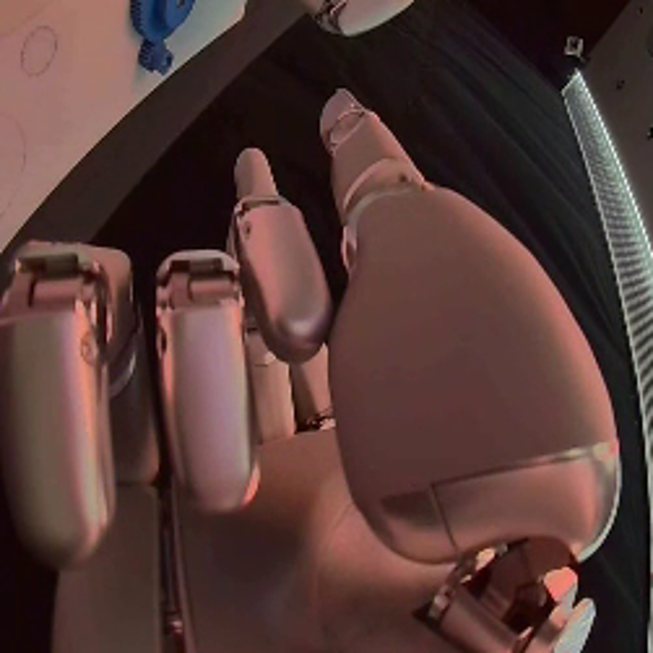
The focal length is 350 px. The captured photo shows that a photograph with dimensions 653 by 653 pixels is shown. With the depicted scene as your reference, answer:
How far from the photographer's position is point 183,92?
0.306 metres

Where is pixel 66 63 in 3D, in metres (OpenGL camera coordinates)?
(-0.155, 0.110, -0.145)

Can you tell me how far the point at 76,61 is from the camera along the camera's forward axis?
0.152 metres

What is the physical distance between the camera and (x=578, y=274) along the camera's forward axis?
4.163ft

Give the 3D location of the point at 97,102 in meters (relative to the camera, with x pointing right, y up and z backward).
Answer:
(-0.162, 0.113, -0.191)

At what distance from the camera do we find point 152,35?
0.188 metres

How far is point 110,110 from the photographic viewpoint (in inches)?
8.23

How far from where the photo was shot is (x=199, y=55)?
0.293 meters

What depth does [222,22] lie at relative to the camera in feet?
0.967

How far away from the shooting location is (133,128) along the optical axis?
25.8 centimetres

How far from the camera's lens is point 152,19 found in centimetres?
17.8
